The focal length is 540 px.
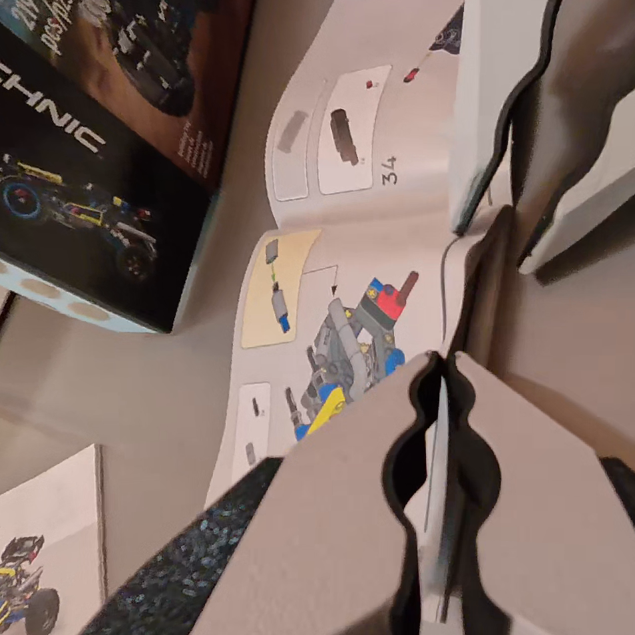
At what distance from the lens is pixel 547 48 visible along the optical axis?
0.429 ft

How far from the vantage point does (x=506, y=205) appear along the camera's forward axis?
0.179 m

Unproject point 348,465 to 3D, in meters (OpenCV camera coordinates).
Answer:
(0.006, 0.026, 0.093)

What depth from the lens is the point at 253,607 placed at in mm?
69

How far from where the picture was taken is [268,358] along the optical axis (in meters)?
0.204

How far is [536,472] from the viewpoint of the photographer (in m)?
0.084

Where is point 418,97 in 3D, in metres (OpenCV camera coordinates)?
(0.041, -0.078, 0.212)

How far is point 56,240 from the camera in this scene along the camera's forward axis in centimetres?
22.6

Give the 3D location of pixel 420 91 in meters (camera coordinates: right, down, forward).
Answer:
(0.042, -0.081, 0.214)

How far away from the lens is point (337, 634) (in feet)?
0.203

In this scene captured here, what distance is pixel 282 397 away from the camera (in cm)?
19.6

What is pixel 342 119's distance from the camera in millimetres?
229
